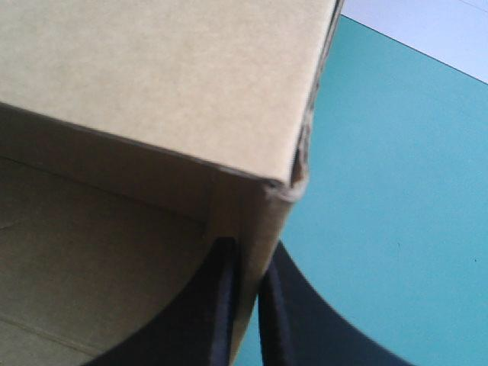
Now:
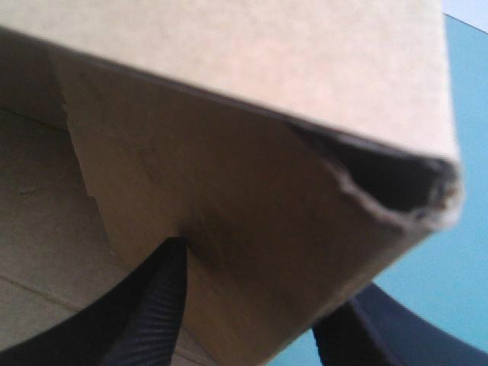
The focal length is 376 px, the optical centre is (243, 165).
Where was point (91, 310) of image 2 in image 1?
on the gripper
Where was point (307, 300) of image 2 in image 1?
on the gripper
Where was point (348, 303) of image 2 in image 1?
on the gripper
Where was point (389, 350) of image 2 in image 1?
on the gripper
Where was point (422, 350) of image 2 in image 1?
on the gripper
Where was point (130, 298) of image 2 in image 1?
on the gripper
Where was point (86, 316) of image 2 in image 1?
on the gripper
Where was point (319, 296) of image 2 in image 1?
on the gripper
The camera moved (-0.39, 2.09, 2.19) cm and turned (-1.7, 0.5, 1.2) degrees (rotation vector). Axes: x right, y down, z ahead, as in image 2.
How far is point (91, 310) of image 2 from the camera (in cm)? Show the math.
Same point in image 1: it moves with the camera, so can't triangulate
Depth: about 7.7 cm
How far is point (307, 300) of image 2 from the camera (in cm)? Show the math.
Same point in image 1: it moves with the camera, so can't triangulate
Depth: about 9.2 cm
